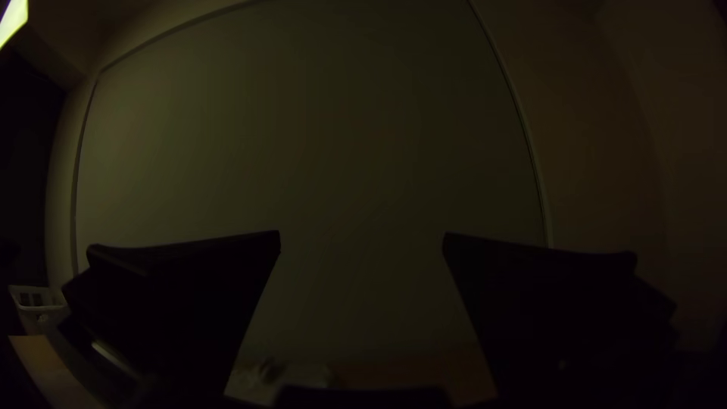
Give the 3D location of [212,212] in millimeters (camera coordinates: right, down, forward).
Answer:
(-405, 107, 616)

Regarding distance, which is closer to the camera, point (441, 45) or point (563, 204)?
point (563, 204)

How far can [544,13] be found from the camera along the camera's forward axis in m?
0.77

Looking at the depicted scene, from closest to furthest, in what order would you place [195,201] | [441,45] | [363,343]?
[363,343] → [195,201] → [441,45]

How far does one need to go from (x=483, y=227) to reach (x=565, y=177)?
33.2 cm

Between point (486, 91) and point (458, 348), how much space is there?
0.71 meters

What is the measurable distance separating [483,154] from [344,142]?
1.226 feet

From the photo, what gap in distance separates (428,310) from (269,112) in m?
0.67

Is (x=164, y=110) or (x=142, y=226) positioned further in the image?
(x=164, y=110)

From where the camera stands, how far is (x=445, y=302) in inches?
21.95

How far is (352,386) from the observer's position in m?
0.38

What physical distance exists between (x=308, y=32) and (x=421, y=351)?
3.259 feet

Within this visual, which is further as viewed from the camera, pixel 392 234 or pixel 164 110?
pixel 164 110

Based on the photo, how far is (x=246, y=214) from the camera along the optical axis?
614 millimetres

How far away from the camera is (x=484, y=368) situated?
35.3 cm

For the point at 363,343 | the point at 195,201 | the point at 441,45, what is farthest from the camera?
the point at 441,45

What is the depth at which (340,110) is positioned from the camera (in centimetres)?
68.2

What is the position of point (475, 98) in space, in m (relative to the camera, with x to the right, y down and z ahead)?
(0.331, -0.217, 0.692)

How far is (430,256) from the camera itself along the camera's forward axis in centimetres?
58.8

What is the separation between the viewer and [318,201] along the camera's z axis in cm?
62.3

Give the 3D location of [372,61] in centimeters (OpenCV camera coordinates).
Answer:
(3.0, -32.9, 72.3)

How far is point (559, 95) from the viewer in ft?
2.22

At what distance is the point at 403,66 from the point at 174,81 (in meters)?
0.81
